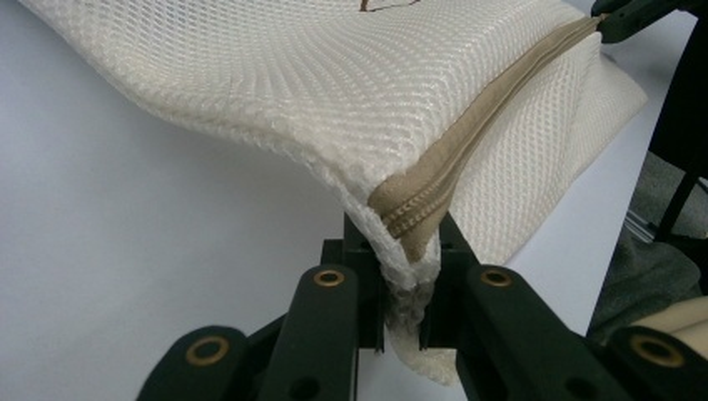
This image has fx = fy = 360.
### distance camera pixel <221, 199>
Somewhere near 13.5 centimeters.

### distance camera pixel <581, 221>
Somewhere near 18.0 centimeters.

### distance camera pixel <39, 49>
Somewhere near 14.9 centimeters.

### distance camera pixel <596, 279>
Somewhere near 16.2 centimeters.

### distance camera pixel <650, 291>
Somewhere near 25.1 centimeters.

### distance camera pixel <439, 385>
Somewhere near 10.6 centimeters.

